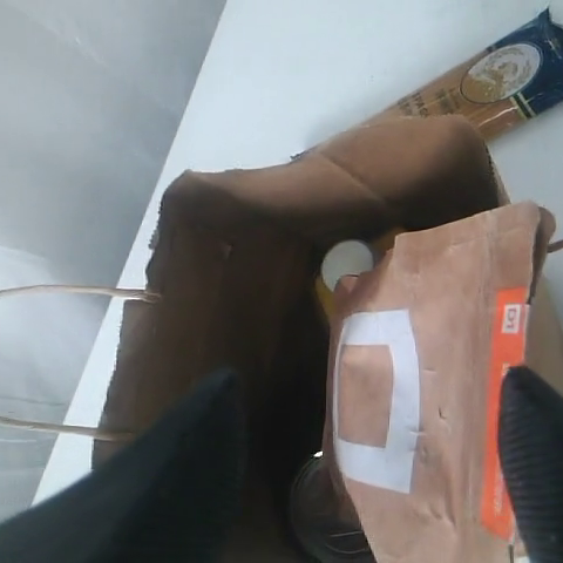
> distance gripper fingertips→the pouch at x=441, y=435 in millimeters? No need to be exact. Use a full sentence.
The gap between the jaw tips and the pouch at x=441, y=435 is about 94 millimetres.
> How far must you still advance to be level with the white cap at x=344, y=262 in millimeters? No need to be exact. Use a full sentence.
The along-axis distance from the fingertips to the white cap at x=344, y=262 works out to 239 millimetres.
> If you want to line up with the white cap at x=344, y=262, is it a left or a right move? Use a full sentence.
In the photo, the white cap at x=344, y=262 is found to the left of the gripper.
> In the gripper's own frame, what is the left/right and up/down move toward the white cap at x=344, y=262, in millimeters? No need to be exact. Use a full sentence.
To line the gripper up with the white cap at x=344, y=262 in its own frame, it should move 14 millimetres to the left and 60 millimetres down.
